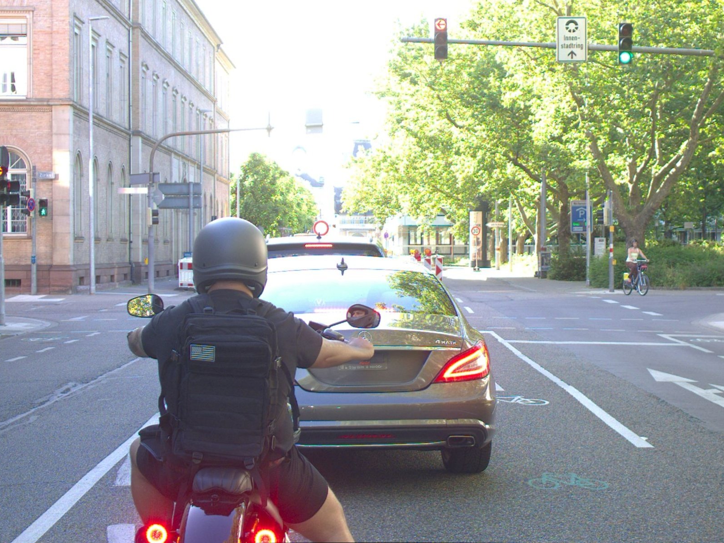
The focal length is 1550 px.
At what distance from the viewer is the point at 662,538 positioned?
8185 mm

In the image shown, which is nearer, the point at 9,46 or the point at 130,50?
the point at 9,46

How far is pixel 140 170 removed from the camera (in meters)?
60.1

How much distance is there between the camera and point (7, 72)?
48.7 m

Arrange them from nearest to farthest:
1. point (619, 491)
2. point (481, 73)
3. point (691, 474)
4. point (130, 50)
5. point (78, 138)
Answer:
point (619, 491) → point (691, 474) → point (78, 138) → point (130, 50) → point (481, 73)

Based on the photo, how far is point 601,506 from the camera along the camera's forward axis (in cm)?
921

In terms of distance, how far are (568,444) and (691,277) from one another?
42246 millimetres

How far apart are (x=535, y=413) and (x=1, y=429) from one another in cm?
473

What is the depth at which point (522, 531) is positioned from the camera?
328 inches

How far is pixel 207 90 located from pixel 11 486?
70.6 meters

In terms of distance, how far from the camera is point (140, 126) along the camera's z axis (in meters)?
58.7

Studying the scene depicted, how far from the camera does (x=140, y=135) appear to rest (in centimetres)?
5970

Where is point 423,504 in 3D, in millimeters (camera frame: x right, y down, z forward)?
(363, 1373, 9210)

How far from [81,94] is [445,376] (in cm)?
4064

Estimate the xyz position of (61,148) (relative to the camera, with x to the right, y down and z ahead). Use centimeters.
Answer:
(-939, -383, 4847)

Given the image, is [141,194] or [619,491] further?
[141,194]

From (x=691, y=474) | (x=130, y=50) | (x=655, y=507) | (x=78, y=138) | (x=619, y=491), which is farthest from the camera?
(x=130, y=50)

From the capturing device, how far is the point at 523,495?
9.55 m

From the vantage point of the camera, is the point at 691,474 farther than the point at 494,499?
Yes

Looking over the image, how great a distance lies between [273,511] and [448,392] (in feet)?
14.6

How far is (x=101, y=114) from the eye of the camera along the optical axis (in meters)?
51.3

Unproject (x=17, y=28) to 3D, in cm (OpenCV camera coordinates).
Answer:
(-1077, -755, 4852)

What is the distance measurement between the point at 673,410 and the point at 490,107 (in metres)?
56.9
